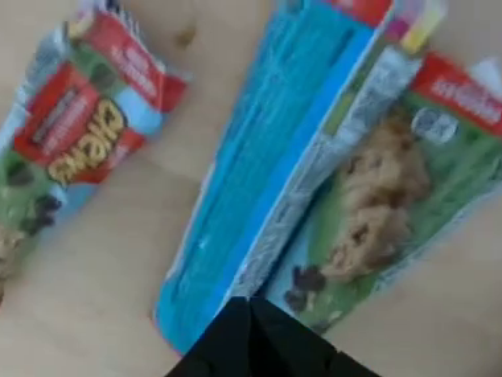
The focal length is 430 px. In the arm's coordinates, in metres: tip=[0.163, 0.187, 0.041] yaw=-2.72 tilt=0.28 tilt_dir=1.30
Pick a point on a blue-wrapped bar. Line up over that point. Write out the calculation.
Blue-wrapped bar: at (278, 172)
Going straight down, the gripper lands at: (258, 249)
Error right in the picture ~ 0.003 m
Error up in the picture ~ 0.025 m
Picture right, in the arm's axes = (cos(yaw), sin(yaw)) = (cos(-2.72), sin(-2.72)) = (-0.912, -0.409)
Picture up, in the arm's axes = (-sin(yaw), cos(yaw)) = (0.409, -0.912)
Move = error right * picture right + error up * picture up = 0.003 * (-0.912, -0.409) + 0.025 * (0.409, -0.912) = (0.007, -0.024) m
Goal = tip + move = (0.163, 0.187) + (0.007, -0.024) = (0.170, 0.163) m
Distance to move = sqrt(0.007**2 + (-0.024)**2) = 0.025 m
Lined up before moving (within 0.02 m)? 0.025 >= 0.02, so no
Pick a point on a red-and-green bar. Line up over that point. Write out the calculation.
Red-and-green bar: at (40, 146)
Going straight down, the gripper lands at: (258, 249)
Error right in the picture ~ -0.072 m
Error up in the picture ~ 0.026 m
Picture right, in the arm's axes = (cos(yaw), sin(yaw)) = (cos(-2.72), sin(-2.72)) = (-0.912, -0.409)
Picture up, in the arm's axes = (-sin(yaw), cos(yaw)) = (0.409, -0.912)
Move = error right * picture right + error up * picture up = -0.072 * (-0.912, -0.409) + 0.026 * (0.409, -0.912) = (0.076, 0.006) m
Goal = tip + move = (0.163, 0.187) + (0.076, 0.006) = (0.239, 0.193) m
Distance to move = sqrt(0.076**2 + 0.006**2) = 0.076 m
Lined up before moving (within 0.02 m)? 0.076 >= 0.02, so no
